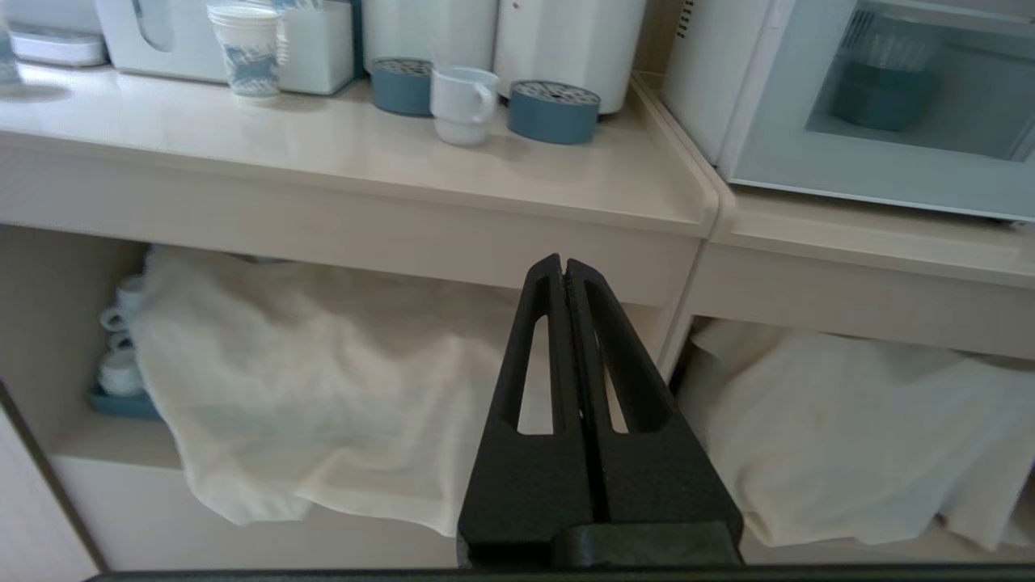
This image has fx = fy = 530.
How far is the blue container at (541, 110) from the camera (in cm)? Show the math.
Actual size ≈ 11.3 cm
Opposite edges: (509, 106), (597, 118)
Size in pixels = √((597 - 509)² + (118 - 106)²) = 89 px
Depth = focal length × actual size / size in pixels = 530 × 11.3 / 89 = 67.3 cm
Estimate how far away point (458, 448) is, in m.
0.766
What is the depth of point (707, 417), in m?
0.810
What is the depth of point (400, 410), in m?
0.770
